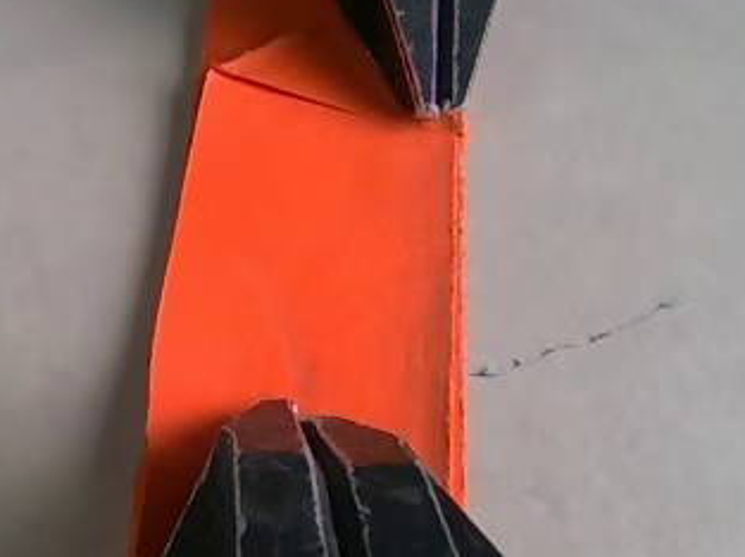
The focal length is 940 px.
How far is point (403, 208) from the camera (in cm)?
12.4
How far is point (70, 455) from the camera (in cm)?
10.6
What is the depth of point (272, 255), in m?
0.119
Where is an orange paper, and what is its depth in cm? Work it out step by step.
Pixel: (312, 291)
Edge pixels: (177, 232), (462, 273)
Apparent size = √((462 - 177)² + (273 - 232)²) = 288 px
Actual size ≈ 3.7 cm
Distance = focal length × actual size / apparent size = 940 × 3.7 / 288 = 12.1 cm
